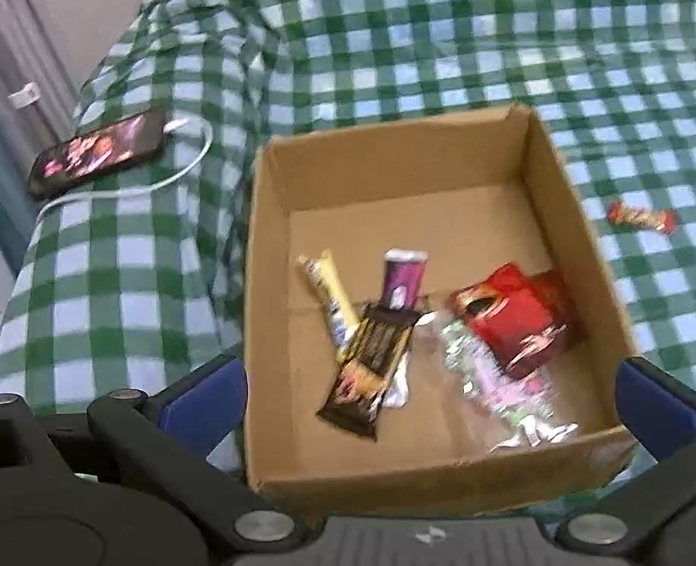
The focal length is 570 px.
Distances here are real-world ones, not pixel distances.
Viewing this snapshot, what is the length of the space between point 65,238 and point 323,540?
0.489 metres

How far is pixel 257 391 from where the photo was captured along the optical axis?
0.415 meters

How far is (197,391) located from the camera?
0.120m

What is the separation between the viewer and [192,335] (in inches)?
18.53

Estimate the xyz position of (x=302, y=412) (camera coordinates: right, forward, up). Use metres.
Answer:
(-0.042, 0.488, -0.113)

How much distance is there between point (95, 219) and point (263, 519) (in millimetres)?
478

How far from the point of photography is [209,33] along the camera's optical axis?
2.234 ft

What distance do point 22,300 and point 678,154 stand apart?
0.740 m

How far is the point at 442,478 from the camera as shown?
1.172 ft

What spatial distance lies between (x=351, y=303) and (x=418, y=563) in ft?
1.612

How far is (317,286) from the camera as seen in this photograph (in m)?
0.536

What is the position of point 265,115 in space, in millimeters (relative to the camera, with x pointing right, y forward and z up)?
(-116, 741, 223)

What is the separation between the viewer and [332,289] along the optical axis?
0.520m

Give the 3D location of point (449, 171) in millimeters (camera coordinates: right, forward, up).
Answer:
(107, 588, 119)

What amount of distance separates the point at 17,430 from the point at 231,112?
59.5 centimetres

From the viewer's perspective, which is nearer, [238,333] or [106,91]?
[238,333]

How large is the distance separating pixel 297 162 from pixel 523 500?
0.387 m

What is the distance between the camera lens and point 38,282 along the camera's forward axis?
1.465 ft

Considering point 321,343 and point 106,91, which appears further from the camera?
point 106,91

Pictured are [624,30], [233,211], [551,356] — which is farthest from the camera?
[624,30]

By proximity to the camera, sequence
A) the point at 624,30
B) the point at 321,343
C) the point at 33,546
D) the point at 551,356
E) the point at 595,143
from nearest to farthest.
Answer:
1. the point at 33,546
2. the point at 551,356
3. the point at 321,343
4. the point at 595,143
5. the point at 624,30

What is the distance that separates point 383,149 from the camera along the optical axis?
564 mm

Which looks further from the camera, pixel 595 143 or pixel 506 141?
pixel 595 143
